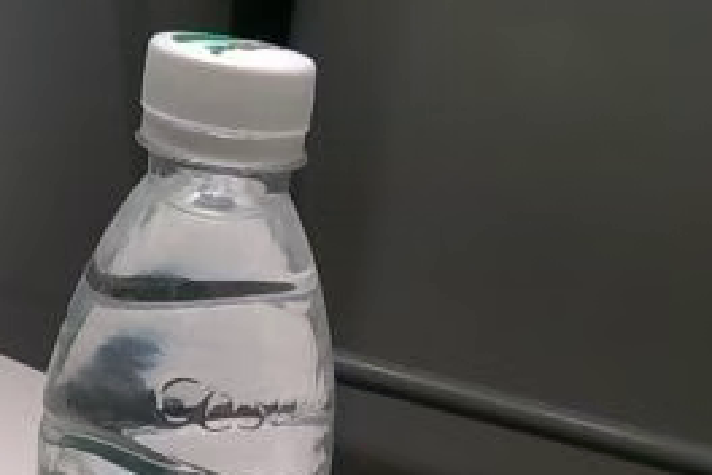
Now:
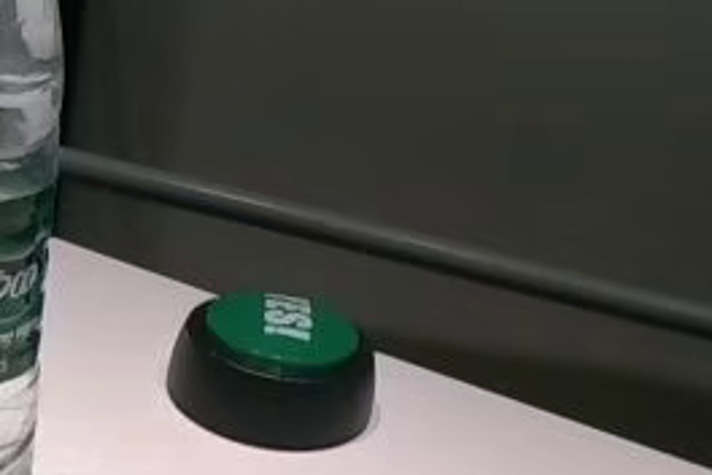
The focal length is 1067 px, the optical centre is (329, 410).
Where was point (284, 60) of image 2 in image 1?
[471, 224]
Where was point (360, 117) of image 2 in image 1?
[550, 282]
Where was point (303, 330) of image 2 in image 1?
out of view
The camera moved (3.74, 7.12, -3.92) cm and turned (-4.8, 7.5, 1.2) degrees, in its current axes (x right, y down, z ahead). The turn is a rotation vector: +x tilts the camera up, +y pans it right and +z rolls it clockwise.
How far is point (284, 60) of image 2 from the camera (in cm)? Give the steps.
Match in image 1: (471, 224)
Lens distortion: small
With the camera's turn undone = (471, 224) rotated by (4.8, -7.5, -1.2) degrees = (327, 131)
Disparity in y = 131 − 60 = 71 px
Pixels from centre = 131 − 410 = -279 px
Depth = (focal length × move down − pixels from centre × move ahead) / disparity = (1067 × 7.12 − (-279) × (-3.92)) / 71 = (7597.04 − 1093.68) / 71 = 6503.36 / 71 = 91.6 cm
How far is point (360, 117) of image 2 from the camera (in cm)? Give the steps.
Match in image 1: (550, 282)
Lens distortion: small
With the camera's turn undone = (550, 282) rotated by (4.8, -7.5, -1.2) degrees = (406, 190)
Disparity in y = 190 − 117 = 73 px
Pixels from centre = 190 − 410 = -220 px
Depth = (focal length × move down − pixels from centre × move ahead) / disparity = (1067 × 7.12 − (-220) × (-3.92)) / 73 = (7597.04 − 862.4) / 73 = 6734.64 / 73 = 92.3 cm
